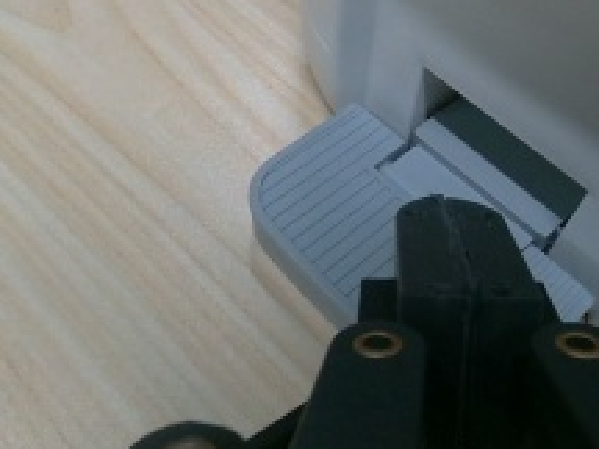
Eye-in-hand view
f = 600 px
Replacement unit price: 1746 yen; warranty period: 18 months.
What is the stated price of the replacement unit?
The stated price of the replacement unit is 1746 yen.

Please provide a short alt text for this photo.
A black gripper is positioned above a ribbed grey pedal that projects from a pale object on a wood-grain surface.

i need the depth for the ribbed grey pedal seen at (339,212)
I'd say 122 mm.

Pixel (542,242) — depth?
Close to 118 mm.

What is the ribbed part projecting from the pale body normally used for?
It is normally pressed with the foot to operate the item to which it is attached.

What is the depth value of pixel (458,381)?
Pixel (458,381) sits about 77 mm away.

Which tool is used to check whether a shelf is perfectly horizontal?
A spirit level

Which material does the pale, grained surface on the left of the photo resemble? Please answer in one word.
Wood

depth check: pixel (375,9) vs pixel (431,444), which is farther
Farther: pixel (375,9)

